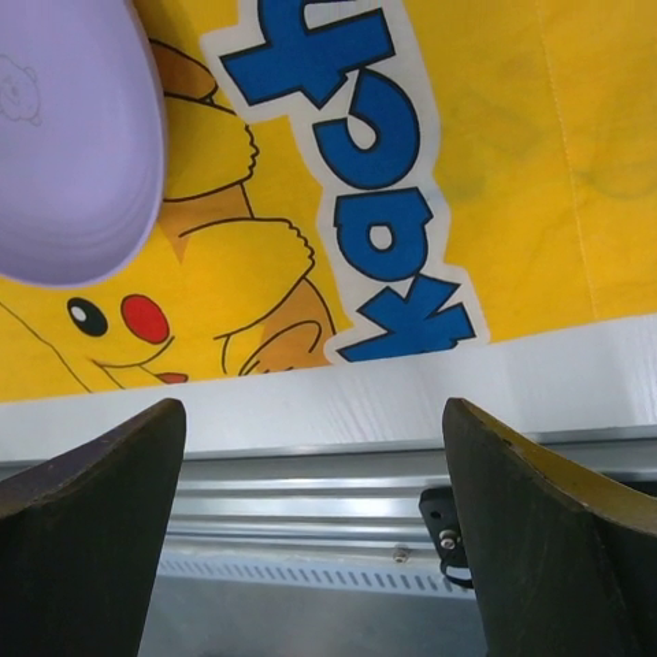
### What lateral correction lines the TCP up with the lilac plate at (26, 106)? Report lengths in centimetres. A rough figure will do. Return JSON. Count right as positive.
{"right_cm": -14}

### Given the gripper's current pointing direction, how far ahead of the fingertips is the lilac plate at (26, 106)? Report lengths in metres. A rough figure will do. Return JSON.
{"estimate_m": 0.17}

